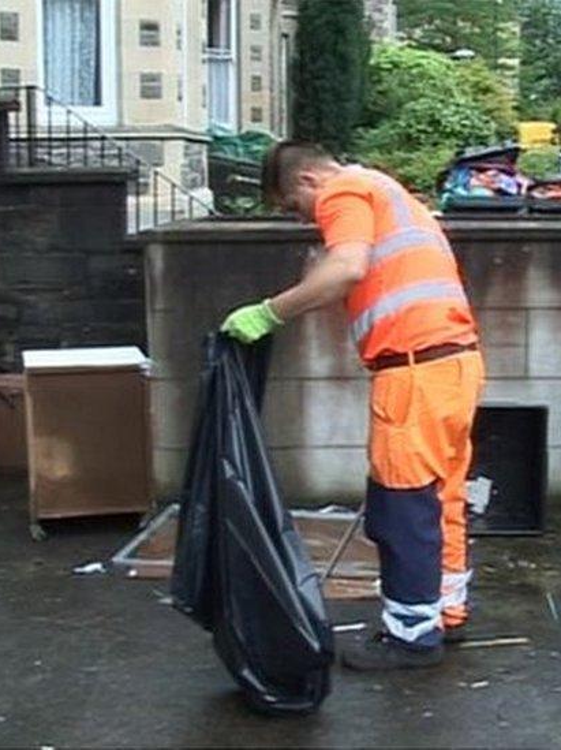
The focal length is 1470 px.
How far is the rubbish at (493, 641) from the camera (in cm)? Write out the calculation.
Edges: (455, 643), (530, 640)
True size ≈ 26.3 cm
Size in pixels = √((530 - 455)² + (643 - 640)²) = 75 px
Depth = focal length · true size / size in pixels = 1470 · 26.3 / 75 = 515.5 cm
